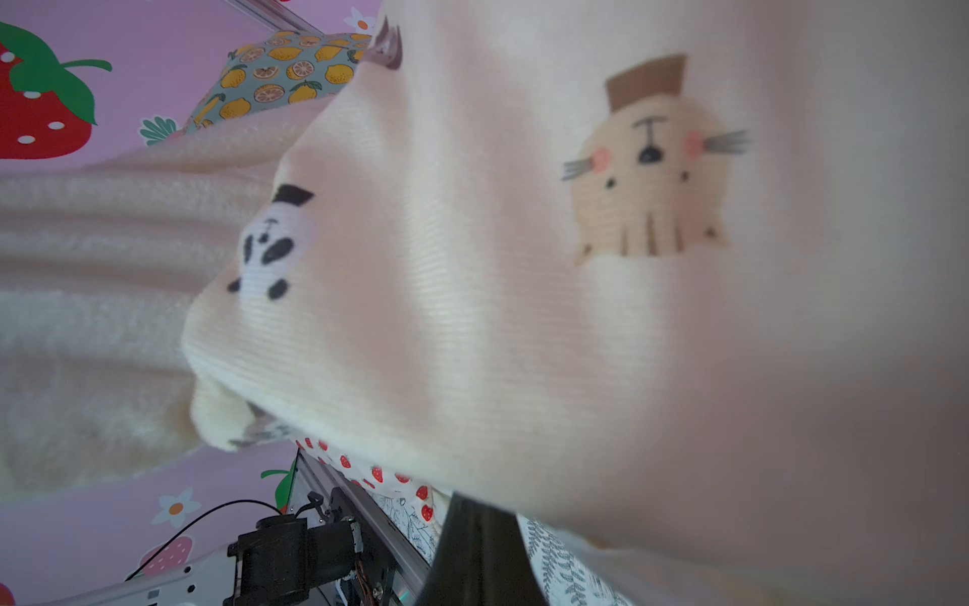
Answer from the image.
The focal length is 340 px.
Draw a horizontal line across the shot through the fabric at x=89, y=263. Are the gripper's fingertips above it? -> no
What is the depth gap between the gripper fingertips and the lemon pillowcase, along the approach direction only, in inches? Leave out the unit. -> 9.8
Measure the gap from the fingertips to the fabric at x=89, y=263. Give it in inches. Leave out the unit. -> 4.6
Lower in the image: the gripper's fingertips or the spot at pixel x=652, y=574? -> the spot at pixel x=652, y=574
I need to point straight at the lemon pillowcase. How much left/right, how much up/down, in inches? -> 5.6 left, 4.8 up
